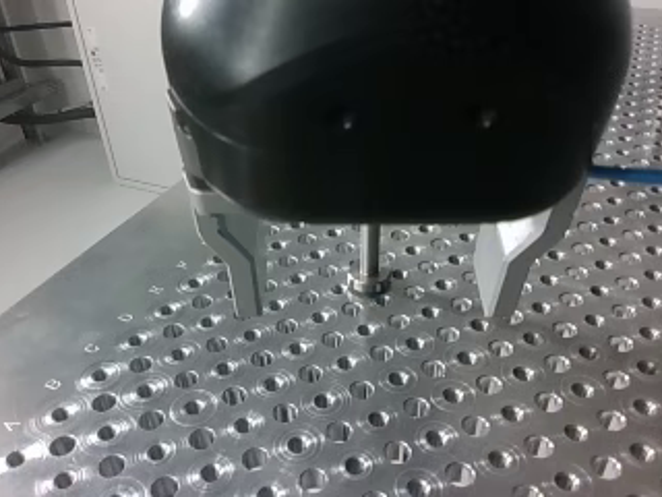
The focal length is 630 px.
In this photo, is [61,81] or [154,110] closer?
[154,110]

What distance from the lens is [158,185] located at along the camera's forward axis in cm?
170.7

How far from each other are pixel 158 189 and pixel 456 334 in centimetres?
157.1

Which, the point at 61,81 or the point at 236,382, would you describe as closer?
the point at 236,382

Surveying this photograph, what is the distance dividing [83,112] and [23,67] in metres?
0.21

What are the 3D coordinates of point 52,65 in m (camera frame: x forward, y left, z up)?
(1.843, 0.808, 0.531)

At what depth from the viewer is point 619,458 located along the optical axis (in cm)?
19.5

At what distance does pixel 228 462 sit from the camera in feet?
0.64

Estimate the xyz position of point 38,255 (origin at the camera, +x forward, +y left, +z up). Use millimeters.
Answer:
(1477, 688, -17)

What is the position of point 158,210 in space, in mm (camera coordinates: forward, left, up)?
(325, 89, 20)

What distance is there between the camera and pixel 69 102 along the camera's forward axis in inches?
76.20

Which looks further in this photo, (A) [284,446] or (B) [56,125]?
(B) [56,125]

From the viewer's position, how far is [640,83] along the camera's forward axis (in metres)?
0.46

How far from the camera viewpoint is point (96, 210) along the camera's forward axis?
5.377ft

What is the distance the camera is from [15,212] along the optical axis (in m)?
1.64

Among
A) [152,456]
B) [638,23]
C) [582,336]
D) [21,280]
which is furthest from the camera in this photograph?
[21,280]

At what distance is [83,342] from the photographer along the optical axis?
0.797 ft

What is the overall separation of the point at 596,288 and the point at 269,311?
13.7 centimetres

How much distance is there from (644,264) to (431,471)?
0.15m

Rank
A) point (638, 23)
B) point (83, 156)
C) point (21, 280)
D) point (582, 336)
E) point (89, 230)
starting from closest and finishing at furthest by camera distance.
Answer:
1. point (582, 336)
2. point (638, 23)
3. point (21, 280)
4. point (89, 230)
5. point (83, 156)

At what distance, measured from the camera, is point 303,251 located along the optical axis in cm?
29.2

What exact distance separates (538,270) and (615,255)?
0.124 ft

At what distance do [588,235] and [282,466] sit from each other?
7.35 inches
